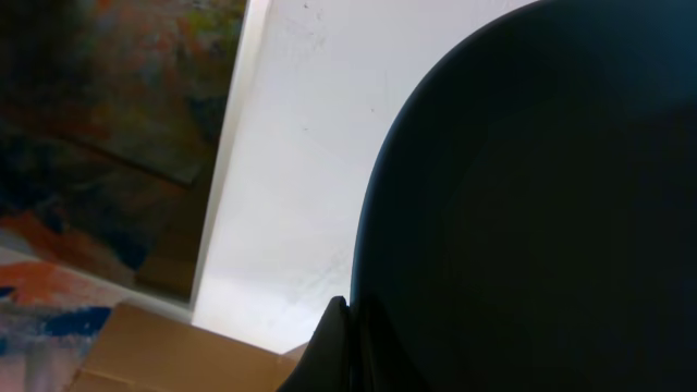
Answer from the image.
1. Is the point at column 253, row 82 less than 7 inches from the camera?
no
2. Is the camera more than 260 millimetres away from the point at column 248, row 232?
yes
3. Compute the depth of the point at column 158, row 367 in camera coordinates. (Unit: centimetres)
roughly 118.7 centimetres
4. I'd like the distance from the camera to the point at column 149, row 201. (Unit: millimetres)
roughly 1472 millimetres
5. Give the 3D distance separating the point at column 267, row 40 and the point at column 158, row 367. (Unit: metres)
roughly 1.275 metres
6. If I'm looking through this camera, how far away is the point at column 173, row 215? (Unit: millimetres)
roughly 1478 millimetres
